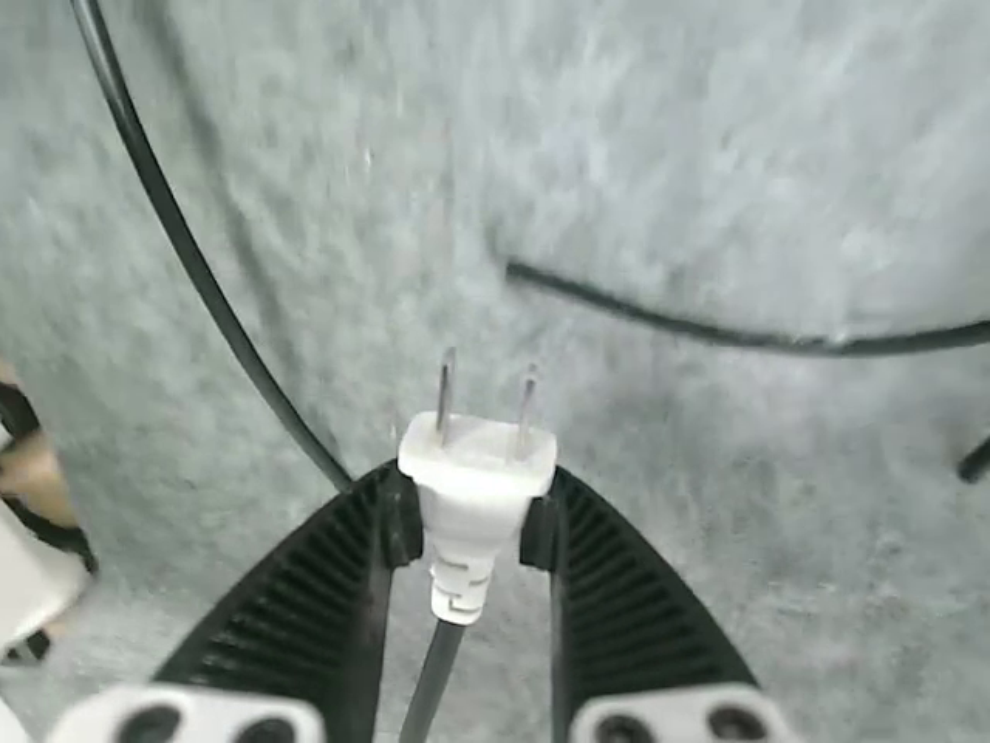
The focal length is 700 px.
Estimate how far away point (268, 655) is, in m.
0.084
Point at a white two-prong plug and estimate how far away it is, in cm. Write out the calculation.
Position in the image: (480, 471)
Edges: (399, 449), (525, 514)
Apparent size = √((525 - 399)² + (514 - 449)²) = 142 px
Physical size ≈ 2.3 cm
Distance = focal length · physical size / apparent size = 700 · 2.3 / 142 = 11.3 cm
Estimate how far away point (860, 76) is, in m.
0.124
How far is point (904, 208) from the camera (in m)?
0.134
